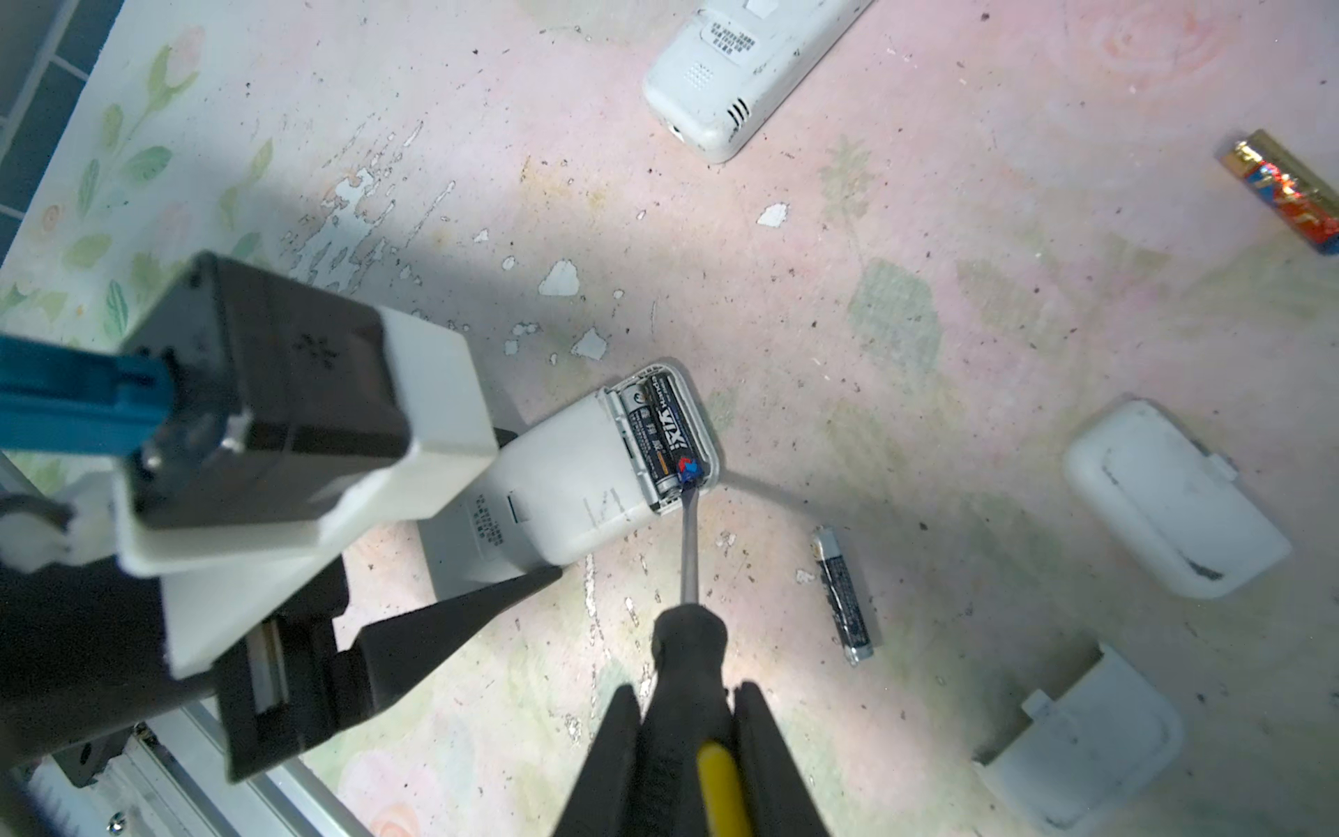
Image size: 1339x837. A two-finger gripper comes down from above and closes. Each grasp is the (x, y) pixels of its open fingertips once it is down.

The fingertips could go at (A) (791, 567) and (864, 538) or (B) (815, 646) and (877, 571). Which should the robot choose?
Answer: A

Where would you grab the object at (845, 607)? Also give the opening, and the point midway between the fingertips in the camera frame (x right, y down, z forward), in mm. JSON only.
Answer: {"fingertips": [[797, 603], [885, 581]], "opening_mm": 31, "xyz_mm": [57, 52, 170]}

